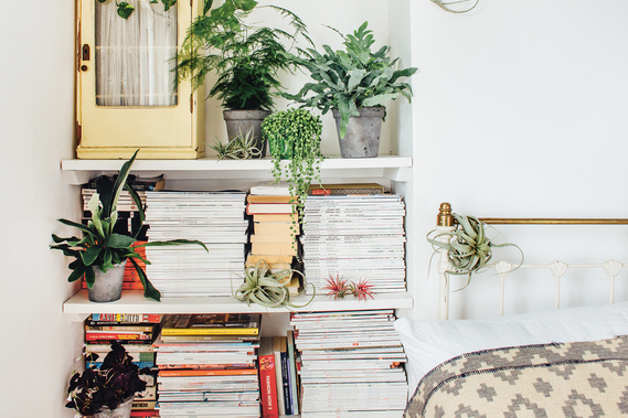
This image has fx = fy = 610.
* **the point at (68,0) depth from viewpoint (cm):** 170
* **depth reading for the concrete pot near (361,132) (cm):** 170
* **the red book near (268,381) range from camera (cm):** 180
* **the lower white shelf near (221,303) camera distance (cm):** 168
* **viewer distance to the white floating shelf near (237,169) (cm):** 170
* **depth to the pillow near (522,332) (cm):** 146
